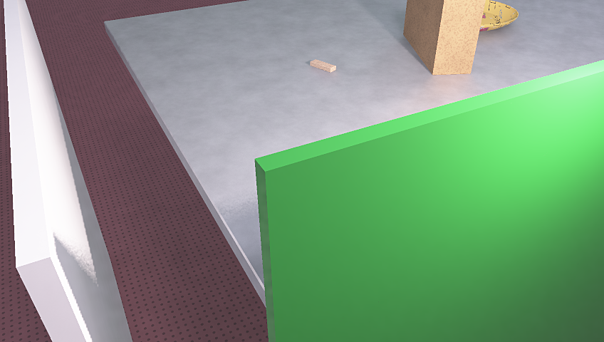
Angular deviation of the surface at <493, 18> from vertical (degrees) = 90
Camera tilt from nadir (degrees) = 55
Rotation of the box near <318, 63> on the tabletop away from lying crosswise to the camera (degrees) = 42
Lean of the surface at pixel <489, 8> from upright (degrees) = 55
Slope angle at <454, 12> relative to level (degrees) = 90
